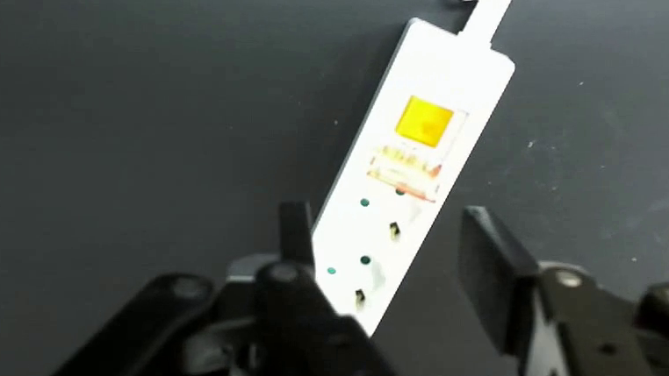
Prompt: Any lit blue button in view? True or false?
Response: false

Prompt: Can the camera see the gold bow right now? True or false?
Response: false

Prompt: Point (413, 86) from the adaptor seen at (456, 67), distance? If something is missing from the image, reply 'absent'.
Response: 21 millimeters

Prompt: Which lies at the greater depth: point (371, 61) or point (581, 317)?
Response: point (371, 61)

Prompt: From where this photo was taken, how far away is point (111, 314)?
Response: 396 millimeters

